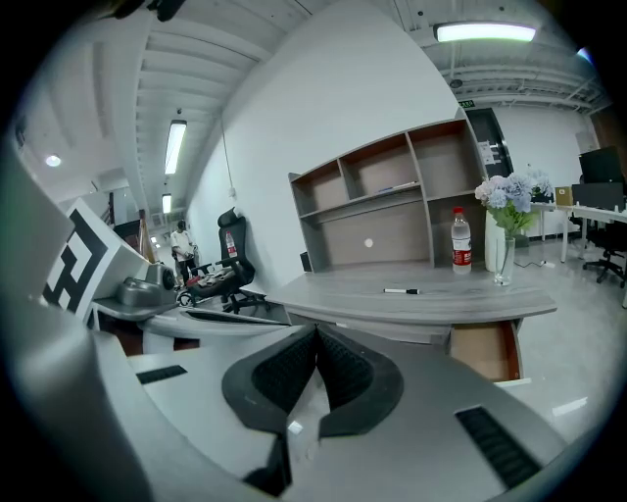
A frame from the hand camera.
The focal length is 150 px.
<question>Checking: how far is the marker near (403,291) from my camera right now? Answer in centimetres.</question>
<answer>roughly 42.0 centimetres</answer>
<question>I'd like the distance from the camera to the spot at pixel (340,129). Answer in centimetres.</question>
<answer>roughly 68.9 centimetres</answer>
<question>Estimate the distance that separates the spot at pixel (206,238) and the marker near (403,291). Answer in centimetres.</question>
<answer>roughly 333.2 centimetres</answer>
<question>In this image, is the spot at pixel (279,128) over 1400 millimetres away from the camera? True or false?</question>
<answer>false</answer>
